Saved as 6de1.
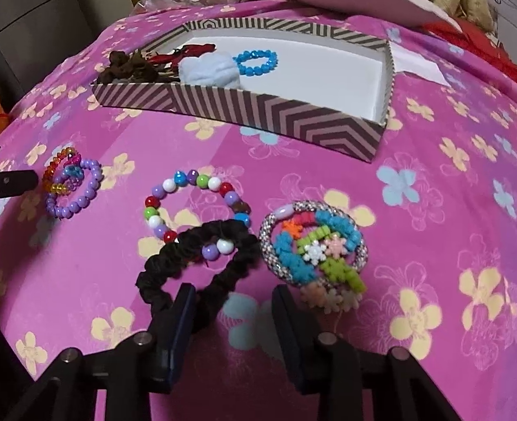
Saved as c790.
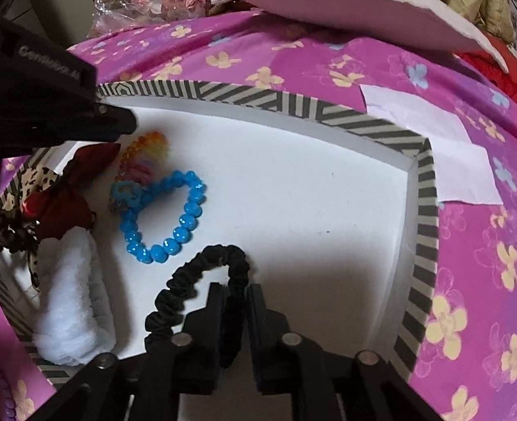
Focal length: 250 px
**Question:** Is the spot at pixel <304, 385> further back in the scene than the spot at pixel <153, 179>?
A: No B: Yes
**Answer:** A

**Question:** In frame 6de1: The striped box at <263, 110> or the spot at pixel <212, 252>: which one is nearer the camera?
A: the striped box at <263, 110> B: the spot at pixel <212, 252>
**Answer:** B

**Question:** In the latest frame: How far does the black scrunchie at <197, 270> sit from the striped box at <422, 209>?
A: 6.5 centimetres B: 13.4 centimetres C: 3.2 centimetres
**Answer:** B

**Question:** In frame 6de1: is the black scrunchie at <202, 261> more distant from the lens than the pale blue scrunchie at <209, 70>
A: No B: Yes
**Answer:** A

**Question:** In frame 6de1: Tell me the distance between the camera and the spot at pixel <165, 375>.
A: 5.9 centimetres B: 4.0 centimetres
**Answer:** A

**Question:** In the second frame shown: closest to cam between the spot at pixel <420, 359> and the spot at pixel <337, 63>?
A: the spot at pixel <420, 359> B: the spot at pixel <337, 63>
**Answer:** A

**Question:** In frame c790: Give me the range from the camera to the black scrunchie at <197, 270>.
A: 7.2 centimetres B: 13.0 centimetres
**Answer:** B

